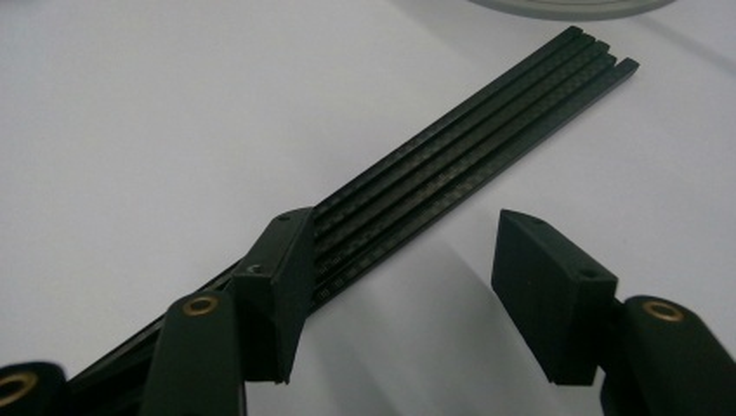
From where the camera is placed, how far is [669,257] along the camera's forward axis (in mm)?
116

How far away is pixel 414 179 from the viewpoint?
12.7 centimetres

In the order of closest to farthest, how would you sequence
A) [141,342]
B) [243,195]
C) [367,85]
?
1. [141,342]
2. [243,195]
3. [367,85]

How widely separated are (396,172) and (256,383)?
7.6 centimetres

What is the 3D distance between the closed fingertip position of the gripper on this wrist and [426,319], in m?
0.03

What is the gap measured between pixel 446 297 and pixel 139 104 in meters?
0.14

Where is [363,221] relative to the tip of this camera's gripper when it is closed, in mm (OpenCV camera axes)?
(-10, -2, 8)

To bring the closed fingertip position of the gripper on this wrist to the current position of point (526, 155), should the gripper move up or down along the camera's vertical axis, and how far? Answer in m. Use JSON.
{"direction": "up", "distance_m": 0.025}

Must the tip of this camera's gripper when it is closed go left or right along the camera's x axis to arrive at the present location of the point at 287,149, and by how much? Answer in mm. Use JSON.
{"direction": "left", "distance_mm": 38}

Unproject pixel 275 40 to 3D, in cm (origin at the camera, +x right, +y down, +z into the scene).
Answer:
(-4.2, -7.5, 16.9)

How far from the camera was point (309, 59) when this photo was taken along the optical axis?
16.3cm

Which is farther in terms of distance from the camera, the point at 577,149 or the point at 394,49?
the point at 394,49

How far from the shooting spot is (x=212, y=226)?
0.408ft

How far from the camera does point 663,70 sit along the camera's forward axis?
0.507 feet

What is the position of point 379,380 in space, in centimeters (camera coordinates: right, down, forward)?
(0.3, 4.7, 10.1)

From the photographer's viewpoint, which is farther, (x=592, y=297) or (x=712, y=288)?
(x=712, y=288)

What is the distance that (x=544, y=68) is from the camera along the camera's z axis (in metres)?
0.15

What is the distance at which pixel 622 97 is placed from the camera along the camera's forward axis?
14.7cm

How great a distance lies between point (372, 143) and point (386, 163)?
1.4 centimetres

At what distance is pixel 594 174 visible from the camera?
131 mm

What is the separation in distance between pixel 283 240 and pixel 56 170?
0.374 ft

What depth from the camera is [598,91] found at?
0.14 m

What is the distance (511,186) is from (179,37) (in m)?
0.16

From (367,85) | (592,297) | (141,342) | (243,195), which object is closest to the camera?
(592,297)

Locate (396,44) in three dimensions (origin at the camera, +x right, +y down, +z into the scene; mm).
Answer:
(13, -72, 166)

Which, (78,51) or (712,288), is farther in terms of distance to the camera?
(78,51)

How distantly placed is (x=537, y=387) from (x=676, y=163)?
96mm
